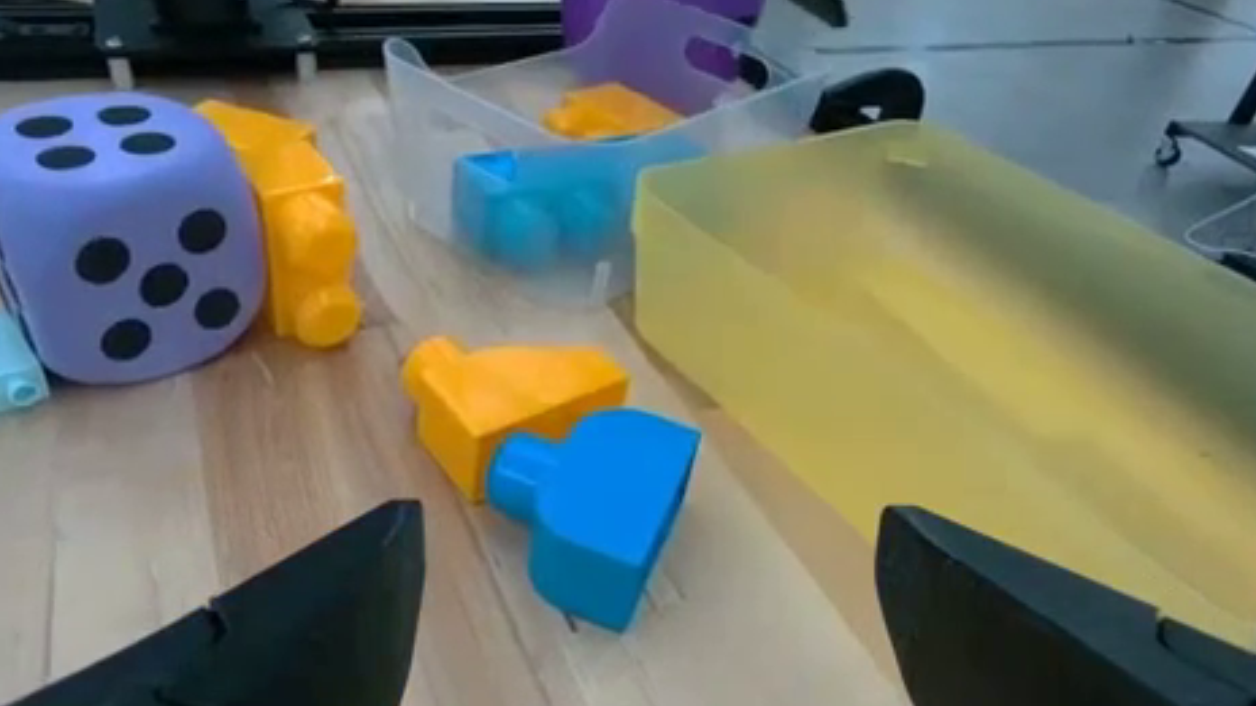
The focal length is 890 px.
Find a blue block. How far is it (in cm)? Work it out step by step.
Position in the image: (591, 490)
Edges: (544, 599), (614, 408)
Apparent span = sqrt((614 - 544)^2 + (599 - 408)^2) = 203 px
Physical span ≈ 6.5 cm
Distance from the camera = focal length * physical span / apparent span = 890 * 6.5 / 203 = 28.5 cm
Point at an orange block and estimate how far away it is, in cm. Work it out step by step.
Position in the image: (491, 393)
Edges: (424, 441), (559, 346)
Apparent span = sqrt((559 - 424)^2 + (441 - 346)^2) = 165 px
Physical span ≈ 5.7 cm
Distance from the camera = focal length * physical span / apparent span = 890 * 5.7 / 165 = 30.7 cm
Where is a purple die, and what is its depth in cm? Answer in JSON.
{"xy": [98, 171], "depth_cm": 27.8}
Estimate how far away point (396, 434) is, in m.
0.316
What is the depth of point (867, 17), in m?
3.763
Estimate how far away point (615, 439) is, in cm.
27.9
